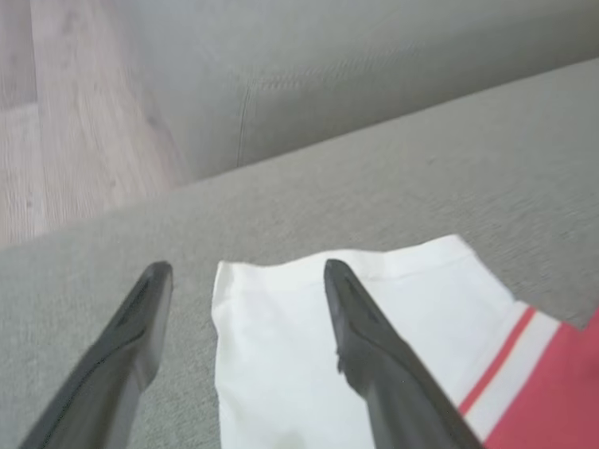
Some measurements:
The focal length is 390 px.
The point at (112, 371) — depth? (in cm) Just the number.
6.7
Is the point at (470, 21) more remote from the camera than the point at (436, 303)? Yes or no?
yes
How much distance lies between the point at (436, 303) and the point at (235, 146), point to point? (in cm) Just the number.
29.1
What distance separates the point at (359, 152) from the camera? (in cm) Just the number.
28.9
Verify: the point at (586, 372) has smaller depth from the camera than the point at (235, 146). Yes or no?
yes
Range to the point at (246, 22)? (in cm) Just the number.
42.3
